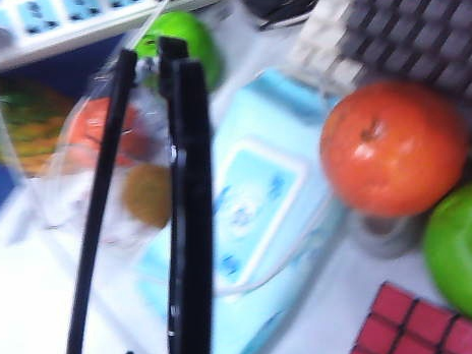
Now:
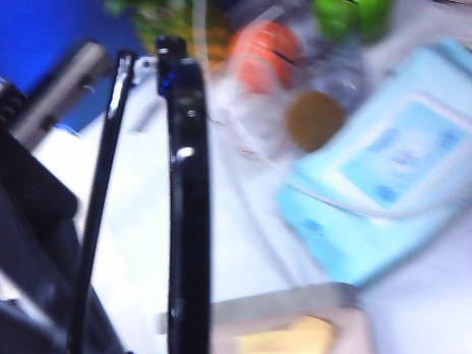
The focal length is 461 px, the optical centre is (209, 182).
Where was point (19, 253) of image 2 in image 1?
moved
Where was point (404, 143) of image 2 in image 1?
[240, 201]
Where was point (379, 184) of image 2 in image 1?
[224, 255]
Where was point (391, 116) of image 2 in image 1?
[223, 172]
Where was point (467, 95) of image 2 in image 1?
[288, 129]
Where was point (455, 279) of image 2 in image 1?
[332, 344]
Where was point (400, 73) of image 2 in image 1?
[222, 123]
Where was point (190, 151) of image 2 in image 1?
moved
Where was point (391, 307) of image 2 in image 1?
out of view
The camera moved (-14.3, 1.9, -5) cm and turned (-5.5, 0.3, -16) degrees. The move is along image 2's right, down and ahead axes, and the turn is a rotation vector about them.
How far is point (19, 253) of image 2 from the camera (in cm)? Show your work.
Same point in image 1: it moved, so can't triangulate
Depth ≈ 12.8 cm
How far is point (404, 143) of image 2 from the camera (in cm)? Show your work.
Same point in image 1: (240, 201)
Lens distortion: small
Without the rotation = (240, 201) rotated by (5.5, -0.3, 16) degrees = (237, 165)
Shift in x = 237 - 404 = -167 px
Pixels from centre = 237 - 209 = 28 px
Depth = (focal length * move right - pixels from centre * move ahead) / shift = (461 * (-14.3) - 28 * (-5)) / (-167) = (-6592.3 - (-140)) / (-167) = -6452.3 / (-167) = 38.6 cm
